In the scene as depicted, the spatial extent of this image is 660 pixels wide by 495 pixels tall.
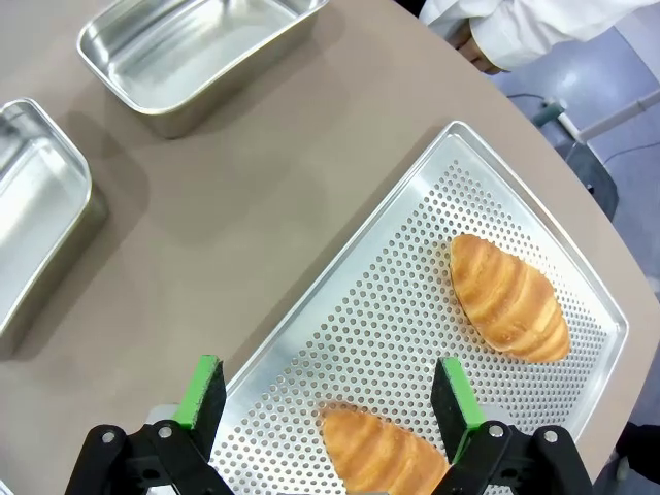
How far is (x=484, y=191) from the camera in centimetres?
30.8

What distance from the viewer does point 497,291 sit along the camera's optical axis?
256 millimetres

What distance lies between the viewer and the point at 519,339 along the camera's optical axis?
254 mm

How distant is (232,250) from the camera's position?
0.259m

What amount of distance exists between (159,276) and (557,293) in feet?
1.130

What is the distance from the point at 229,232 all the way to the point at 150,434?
7.40 inches

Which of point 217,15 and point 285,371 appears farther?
point 217,15

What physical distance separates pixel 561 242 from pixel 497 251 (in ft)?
0.361

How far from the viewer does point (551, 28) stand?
32.3 centimetres

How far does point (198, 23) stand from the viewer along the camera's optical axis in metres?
0.276

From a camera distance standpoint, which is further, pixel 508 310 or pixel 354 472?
pixel 508 310

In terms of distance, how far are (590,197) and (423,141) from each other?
0.215 metres

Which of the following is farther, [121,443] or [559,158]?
[559,158]

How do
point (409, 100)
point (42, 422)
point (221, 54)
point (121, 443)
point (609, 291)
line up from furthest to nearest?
point (609, 291)
point (409, 100)
point (221, 54)
point (42, 422)
point (121, 443)

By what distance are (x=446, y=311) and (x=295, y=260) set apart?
4.91 inches

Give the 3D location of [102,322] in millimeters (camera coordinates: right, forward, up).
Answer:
(-164, 233, -48)

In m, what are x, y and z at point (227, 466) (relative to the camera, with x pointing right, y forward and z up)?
(-0.075, 0.235, -0.153)

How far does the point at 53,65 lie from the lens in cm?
24.5

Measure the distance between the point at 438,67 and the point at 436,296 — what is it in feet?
0.712

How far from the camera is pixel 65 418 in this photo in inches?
8.44

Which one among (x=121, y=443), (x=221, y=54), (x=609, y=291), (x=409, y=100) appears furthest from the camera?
(x=609, y=291)

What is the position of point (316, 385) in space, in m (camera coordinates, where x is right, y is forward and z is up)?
(-0.010, 0.257, -0.093)

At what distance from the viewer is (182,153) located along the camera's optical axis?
261 millimetres
